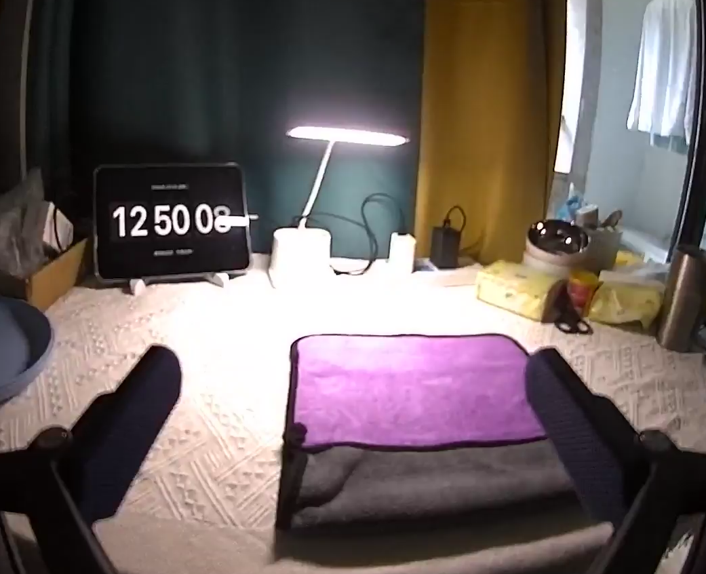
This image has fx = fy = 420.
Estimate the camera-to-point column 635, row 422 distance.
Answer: 372mm
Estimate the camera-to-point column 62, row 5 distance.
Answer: 423mm
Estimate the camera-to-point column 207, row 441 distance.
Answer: 336mm
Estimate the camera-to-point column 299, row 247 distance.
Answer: 653mm
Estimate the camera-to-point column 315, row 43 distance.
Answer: 563mm
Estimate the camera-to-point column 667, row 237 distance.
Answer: 1947mm
